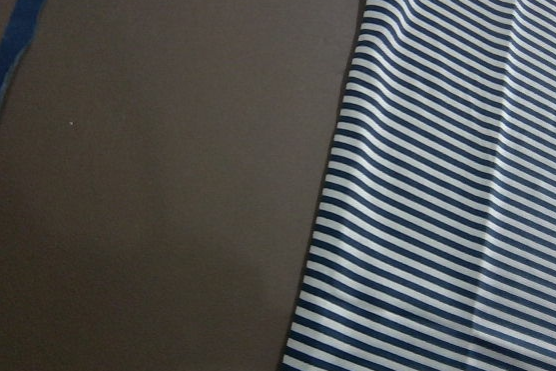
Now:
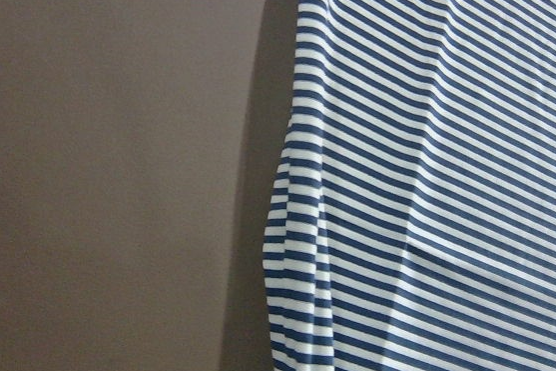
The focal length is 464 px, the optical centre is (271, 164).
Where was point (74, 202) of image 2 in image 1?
[173, 313]
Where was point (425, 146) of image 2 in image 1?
[488, 240]
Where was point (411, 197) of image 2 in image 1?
[476, 290]
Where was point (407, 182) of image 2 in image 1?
[472, 276]
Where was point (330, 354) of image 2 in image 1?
out of view
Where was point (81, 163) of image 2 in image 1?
[178, 276]
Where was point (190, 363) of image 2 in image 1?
out of view
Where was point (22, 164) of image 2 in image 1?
[127, 280]
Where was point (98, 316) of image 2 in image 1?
out of view
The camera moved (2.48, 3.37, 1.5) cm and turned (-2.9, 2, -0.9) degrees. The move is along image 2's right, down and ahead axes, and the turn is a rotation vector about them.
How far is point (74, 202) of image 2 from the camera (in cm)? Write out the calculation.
In image 1: (173, 313)
Lens distortion: small
With the camera's turn undone = (173, 313) rotated by (2.9, -2, 0.9) degrees = (155, 287)
Parallax in y = 287 - 202 = 85 px
Pixels from centre = 287 - 164 = 123 px
Depth = (focal length × move down - pixels from centre × move ahead) / parallax = (464 × 3.37 - 123 × 1.5) / 85 = (1563.68 - 184.5) / 85 = 1379.18 / 85 = 16.2 cm
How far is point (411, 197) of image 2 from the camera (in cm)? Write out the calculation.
In image 1: (476, 290)
Lens distortion: small
With the camera's turn undone = (476, 290) rotated by (2.9, -2, 0.9) degrees = (453, 266)
Parallax in y = 266 - 197 = 69 px
Pixels from centre = 266 - 164 = 102 px
Depth = (focal length × move down - pixels from centre × move ahead) / parallax = (464 × 3.37 - 102 × 1.5) / 69 = (1563.68 - 153) / 69 = 1410.68 / 69 = 20.4 cm
